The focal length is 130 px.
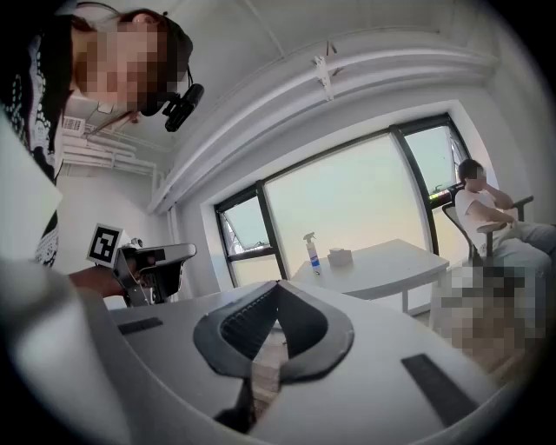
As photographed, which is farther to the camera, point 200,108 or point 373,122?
point 200,108

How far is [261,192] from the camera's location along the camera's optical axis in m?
1.593

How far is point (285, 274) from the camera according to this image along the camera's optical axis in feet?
4.864

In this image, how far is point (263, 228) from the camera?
175.7 centimetres

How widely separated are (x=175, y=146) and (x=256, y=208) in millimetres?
1980

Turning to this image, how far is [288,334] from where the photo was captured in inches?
3.32

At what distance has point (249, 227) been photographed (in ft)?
6.132

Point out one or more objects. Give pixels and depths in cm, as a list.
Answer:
- small white box (339, 255): 77.3 cm
- spray bottle (311, 253): 88.0 cm

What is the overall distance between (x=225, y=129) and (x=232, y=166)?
594 millimetres

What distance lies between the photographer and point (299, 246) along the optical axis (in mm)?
1508

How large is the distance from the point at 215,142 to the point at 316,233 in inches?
54.62

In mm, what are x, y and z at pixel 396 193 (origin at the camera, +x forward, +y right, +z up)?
(1022, 1150, 260)

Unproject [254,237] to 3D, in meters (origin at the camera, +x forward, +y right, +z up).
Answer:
(1.838, -0.337, -0.252)

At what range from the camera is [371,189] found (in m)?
1.135

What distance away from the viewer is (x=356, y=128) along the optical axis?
3.042 ft

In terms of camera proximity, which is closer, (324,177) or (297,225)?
(324,177)

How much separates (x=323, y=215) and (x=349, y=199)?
0.315 meters

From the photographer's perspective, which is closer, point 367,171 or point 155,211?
point 367,171
